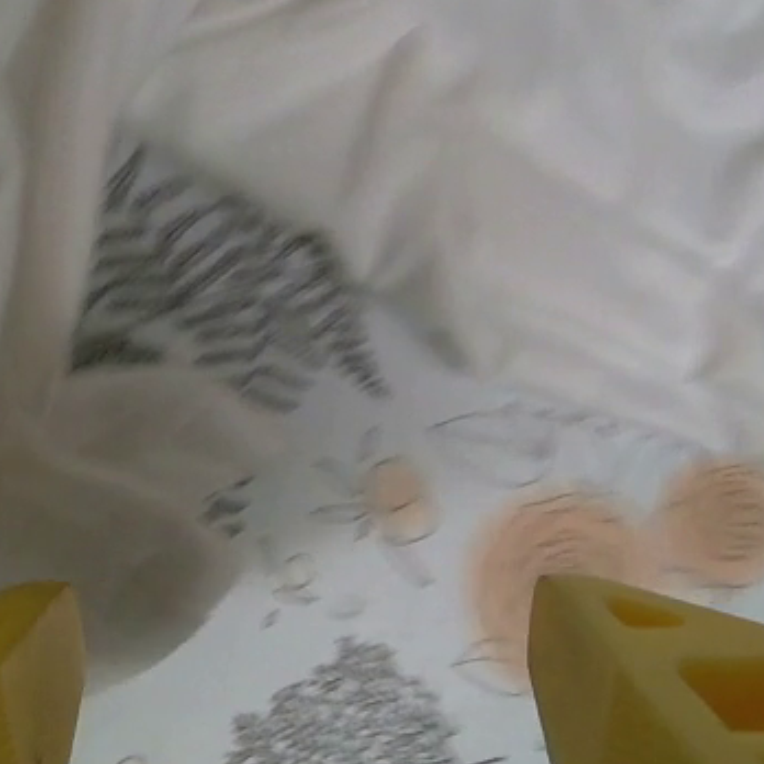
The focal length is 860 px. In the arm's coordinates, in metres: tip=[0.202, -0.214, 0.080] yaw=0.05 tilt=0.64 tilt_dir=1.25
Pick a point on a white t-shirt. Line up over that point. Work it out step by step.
White t-shirt: at (635, 148)
Spot straight below the gripper: (213, 539)
Error right in the picture ≈ 0.093 m
Error up in the picture ≈ 0.079 m
Picture right, in the arm's axes = (cos(yaw), sin(yaw)) = (cos(0.05), sin(0.05)) = (0.999, 0.050)
Picture up, in the arm's axes = (-sin(yaw), cos(yaw)) = (-0.050, 0.999)
Move = error right × picture right + error up × picture up = 0.093 × (0.999, 0.050) + 0.079 × (-0.050, 0.999) = (0.089, 0.084) m
New position = tip + move = (0.202, -0.214) + (0.089, 0.084) = (0.291, -0.130) m
Length of the move = √(0.089² + 0.084²) = 0.122 m
Lined up to begin with (within 0.02 m)? 0.122 ≥ 0.02, so no
